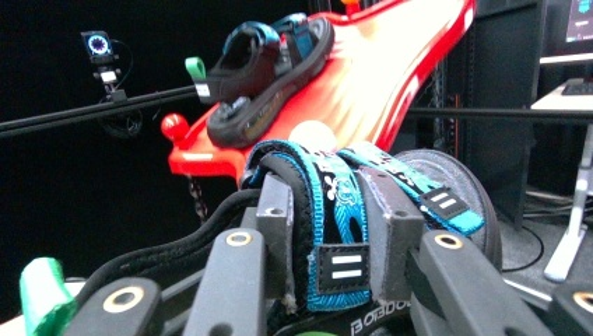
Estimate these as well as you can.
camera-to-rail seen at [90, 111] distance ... 99.1 centimetres.
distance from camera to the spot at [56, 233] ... 105.1 centimetres.
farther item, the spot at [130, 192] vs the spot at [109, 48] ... The spot at [130, 192].
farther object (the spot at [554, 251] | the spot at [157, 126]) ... The spot at [554, 251].
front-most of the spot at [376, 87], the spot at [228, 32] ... The spot at [376, 87].
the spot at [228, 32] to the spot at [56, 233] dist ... 100.6 centimetres.
